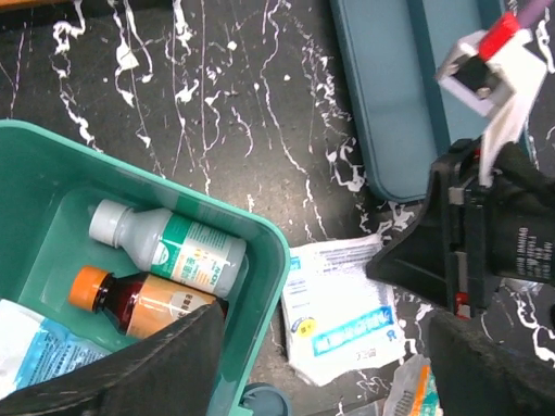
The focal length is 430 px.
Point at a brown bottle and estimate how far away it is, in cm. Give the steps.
Location: (141, 303)
Edges: (129, 334), (149, 274)
Span in pixels = √((149 - 129)² + (334 - 274)²) = 63 px
True span ≈ 4.1 cm
Distance from the camera = focal length · true span / span in pixels = 430 · 4.1 / 63 = 28.0 cm
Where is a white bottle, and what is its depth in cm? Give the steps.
Location: (181, 250)
Edges: (92, 218), (239, 268)
Span in pixels = √((239 - 92)² + (268 - 218)²) = 155 px
True span ≈ 9.9 cm
Distance from the camera = focal length · true span / span in pixels = 430 · 9.9 / 155 = 27.5 cm
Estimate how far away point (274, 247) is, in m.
0.237
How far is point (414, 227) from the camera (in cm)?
27.8
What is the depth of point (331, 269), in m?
0.346
